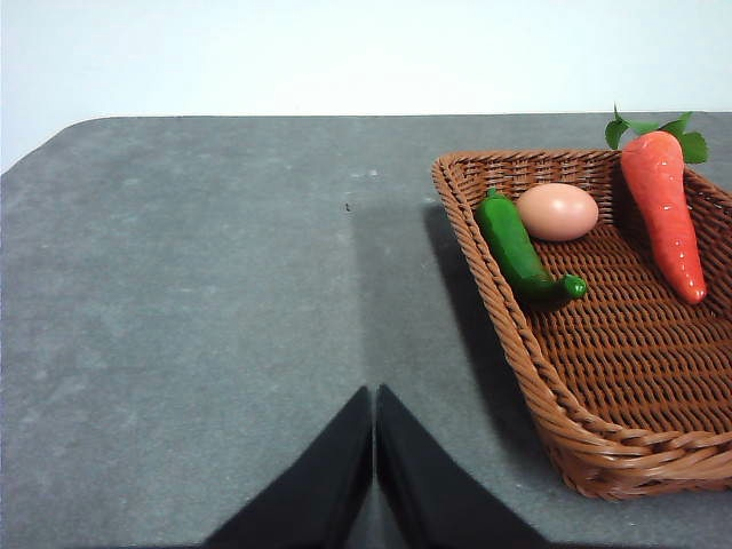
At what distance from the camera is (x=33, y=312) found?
1.118 feet

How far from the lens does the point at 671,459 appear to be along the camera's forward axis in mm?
176

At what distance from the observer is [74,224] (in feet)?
1.451

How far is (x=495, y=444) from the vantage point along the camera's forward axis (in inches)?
10.14

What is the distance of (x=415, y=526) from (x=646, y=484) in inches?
6.63

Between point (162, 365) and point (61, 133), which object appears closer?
point (162, 365)

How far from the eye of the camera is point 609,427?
0.184 m

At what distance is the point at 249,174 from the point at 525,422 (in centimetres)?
38.6

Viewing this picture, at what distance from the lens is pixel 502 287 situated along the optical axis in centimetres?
25.9

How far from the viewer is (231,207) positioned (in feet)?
1.553

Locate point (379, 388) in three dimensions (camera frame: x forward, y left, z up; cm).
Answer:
(28.6, -0.2, -6.2)

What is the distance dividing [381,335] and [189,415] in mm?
120

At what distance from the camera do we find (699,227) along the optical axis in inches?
14.20

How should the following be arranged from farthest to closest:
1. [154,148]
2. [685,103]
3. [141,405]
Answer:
[685,103]
[154,148]
[141,405]

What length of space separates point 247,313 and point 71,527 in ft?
0.504

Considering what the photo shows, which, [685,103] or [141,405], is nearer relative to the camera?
[141,405]

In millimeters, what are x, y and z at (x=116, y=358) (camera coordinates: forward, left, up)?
(306, 151, -49)

